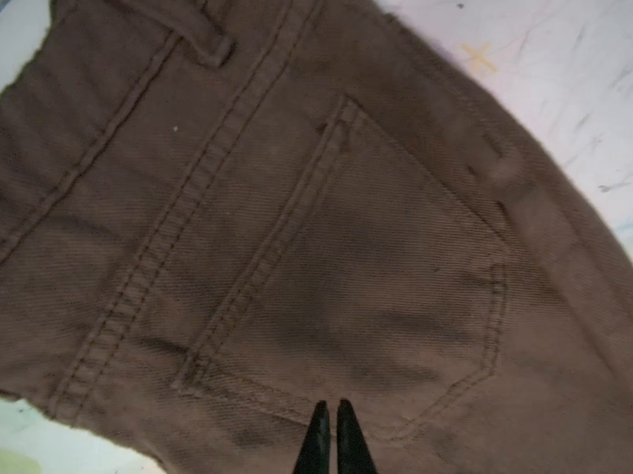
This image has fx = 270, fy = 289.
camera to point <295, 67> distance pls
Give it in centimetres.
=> It's about 12.4 cm away.
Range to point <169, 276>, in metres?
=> I'd say 0.119 m.
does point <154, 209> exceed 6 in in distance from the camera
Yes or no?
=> No
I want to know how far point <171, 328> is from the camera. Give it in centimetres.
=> The camera is 12.0 cm from point <171, 328>.
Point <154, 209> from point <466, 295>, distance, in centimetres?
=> The distance is about 15.1 cm.
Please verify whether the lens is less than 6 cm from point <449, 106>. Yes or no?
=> No
